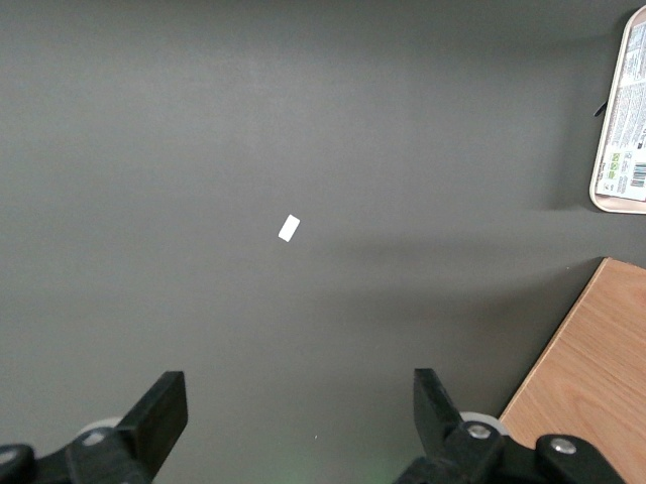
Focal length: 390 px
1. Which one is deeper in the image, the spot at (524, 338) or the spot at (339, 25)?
the spot at (524, 338)
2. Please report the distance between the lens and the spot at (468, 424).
10.0 cm
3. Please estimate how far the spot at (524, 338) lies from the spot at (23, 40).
81.2 cm
